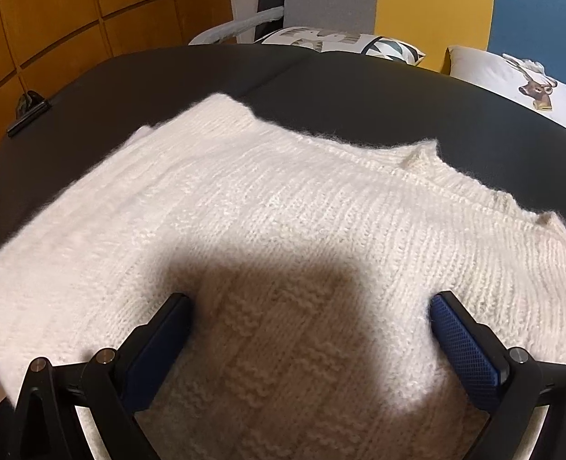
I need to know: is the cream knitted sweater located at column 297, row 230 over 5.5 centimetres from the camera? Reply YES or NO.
YES
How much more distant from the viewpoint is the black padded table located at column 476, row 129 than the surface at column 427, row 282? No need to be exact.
About 11 centimetres.
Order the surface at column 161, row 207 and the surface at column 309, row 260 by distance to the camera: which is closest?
It's the surface at column 309, row 260.
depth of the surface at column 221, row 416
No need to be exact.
Its depth is about 8 centimetres.
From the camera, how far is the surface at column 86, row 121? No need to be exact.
It's about 35 centimetres away.
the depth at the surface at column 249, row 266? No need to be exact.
I'd estimate 12 centimetres.
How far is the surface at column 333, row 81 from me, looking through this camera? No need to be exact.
About 30 centimetres from the camera.
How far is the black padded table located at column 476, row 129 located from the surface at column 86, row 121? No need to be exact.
54 centimetres or so.
